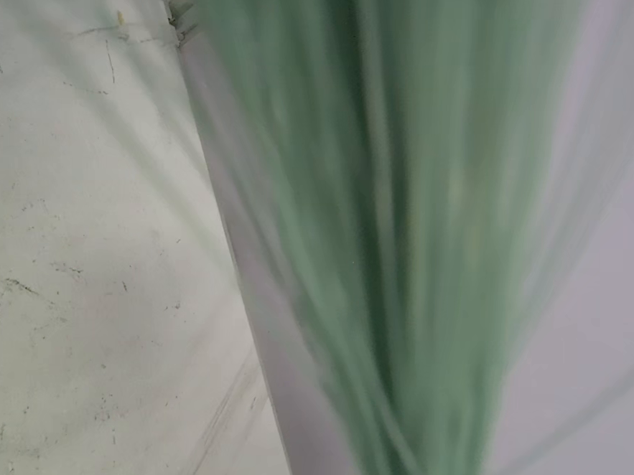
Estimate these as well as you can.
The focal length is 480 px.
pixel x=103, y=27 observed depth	16.6 inches.
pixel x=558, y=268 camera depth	17.6 inches.
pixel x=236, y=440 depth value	16.1 inches.
